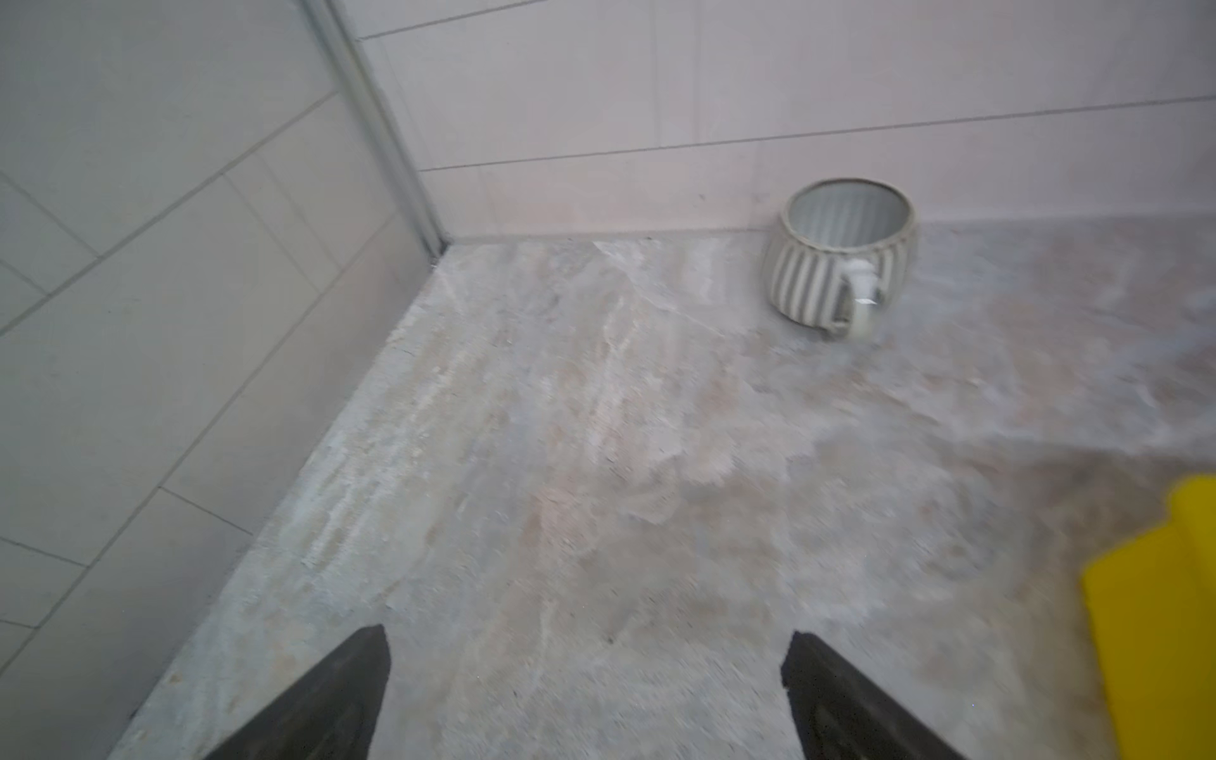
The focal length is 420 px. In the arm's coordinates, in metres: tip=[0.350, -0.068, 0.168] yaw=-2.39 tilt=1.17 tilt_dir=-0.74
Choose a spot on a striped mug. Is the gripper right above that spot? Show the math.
Striped mug: at (843, 263)
Where the gripper would land: (646, 714)
Error right in the image ≈ 0.154 m
Error up in the image ≈ 0.216 m
Image right, in the arm's axes = (cos(yaw), sin(yaw)) = (cos(-2.39), sin(-2.39)) = (-0.731, -0.683)
Image up, in the arm's axes = (-sin(yaw), cos(yaw)) = (0.683, -0.731)
Move = error right * image right + error up * image up = 0.154 * (-0.731, -0.683) + 0.216 * (0.683, -0.731) = (0.035, -0.263) m
Target = tip + move = (0.350, -0.068) + (0.035, -0.263) = (0.385, -0.331) m
Distance to move = sqrt(0.035^2 + (-0.263)^2) = 0.265 m
Lined up (within 0.02 m)? 0.265 >= 0.02, so no
